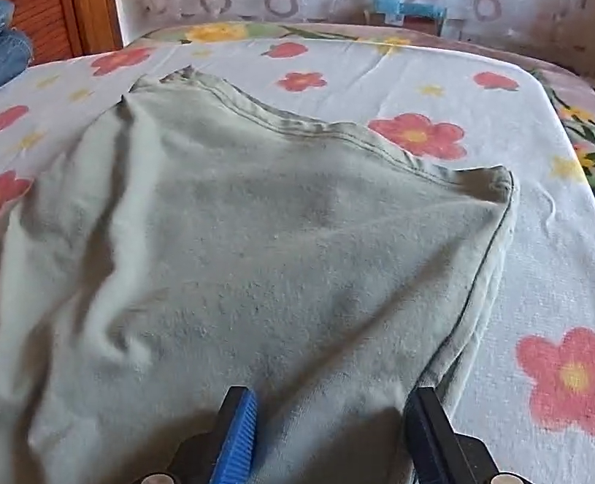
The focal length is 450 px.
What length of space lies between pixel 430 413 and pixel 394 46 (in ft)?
1.084

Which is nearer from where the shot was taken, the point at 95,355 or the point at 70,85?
the point at 95,355

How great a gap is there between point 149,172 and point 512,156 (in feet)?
0.604

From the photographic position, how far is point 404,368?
0.409ft

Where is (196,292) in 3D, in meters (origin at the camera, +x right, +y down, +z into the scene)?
(-0.034, 0.016, 0.152)

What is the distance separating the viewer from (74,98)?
326 millimetres

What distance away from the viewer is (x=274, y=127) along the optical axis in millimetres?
237

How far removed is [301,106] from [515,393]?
0.206 meters

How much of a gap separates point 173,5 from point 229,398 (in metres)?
2.333

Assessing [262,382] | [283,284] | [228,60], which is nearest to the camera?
[262,382]

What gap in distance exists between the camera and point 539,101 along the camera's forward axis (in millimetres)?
282

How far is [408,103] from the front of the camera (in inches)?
10.76

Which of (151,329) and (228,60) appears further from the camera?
(228,60)

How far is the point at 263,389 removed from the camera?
0.126 m

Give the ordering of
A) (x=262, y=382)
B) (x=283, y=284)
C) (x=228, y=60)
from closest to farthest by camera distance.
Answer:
(x=262, y=382), (x=283, y=284), (x=228, y=60)

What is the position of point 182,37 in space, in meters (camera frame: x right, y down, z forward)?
(-0.355, -0.630, 1.290)

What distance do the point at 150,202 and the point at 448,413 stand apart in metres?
0.144

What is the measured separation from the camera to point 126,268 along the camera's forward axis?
162 mm

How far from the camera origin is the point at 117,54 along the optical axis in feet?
1.304

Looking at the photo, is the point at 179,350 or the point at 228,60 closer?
the point at 179,350

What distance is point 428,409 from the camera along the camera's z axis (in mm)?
97

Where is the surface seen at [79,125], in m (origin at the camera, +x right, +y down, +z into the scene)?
(-0.150, -0.083, 0.286)

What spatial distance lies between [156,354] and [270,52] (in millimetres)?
286
